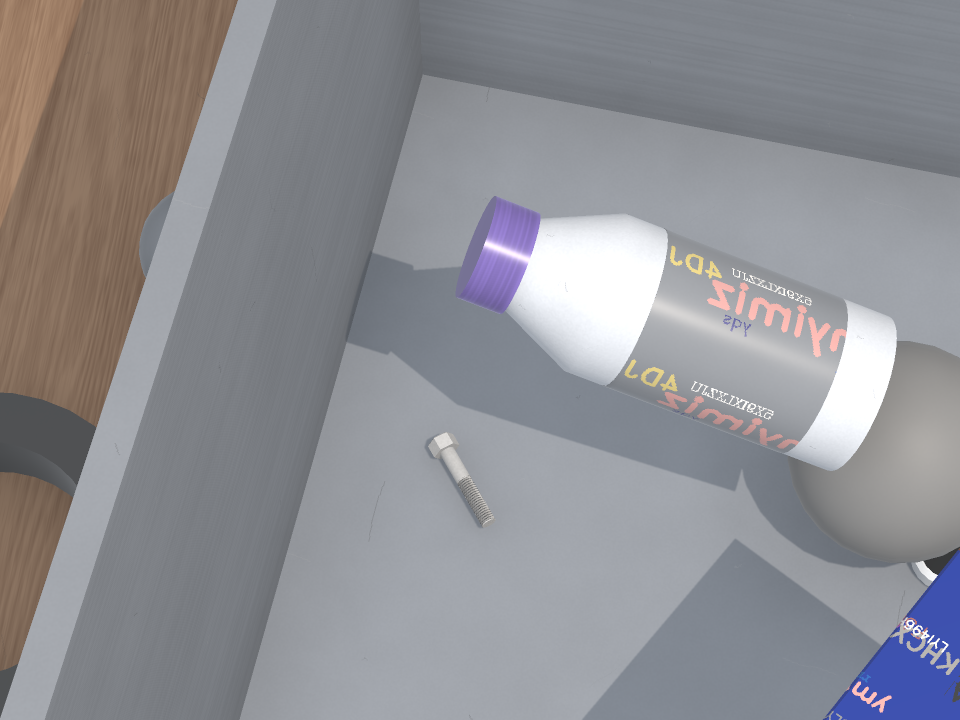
**Can you measure the bottle at <687, 327> to the bolt at <461, 475>? Round it.**
Approx. 13 cm

**Measured from the camera, is the bolt at <461, 475> farther than the bottle at <687, 327>? Return a boolean.**
True

**camera to pixel <607, 281> distance pls
Round it.**
Approx. 61 cm

**How far from the camera would you say pixel <798, 211> is? Round it.**
Approx. 76 cm

**Find the real distance, not the image one, between pixel <607, 281> and pixel <798, 211>. Round it.**
Approx. 17 cm

**how far away is pixel <614, 82> from pixel <168, 636>
Round it.**
Approx. 28 cm

**Tell me the distance from the viewpoint to pixel <614, 82>. Round it.**
Approx. 76 cm

**I'd like to know the distance between pixel <654, 284> and pixel <508, 646>. Round it.**
Approx. 14 cm

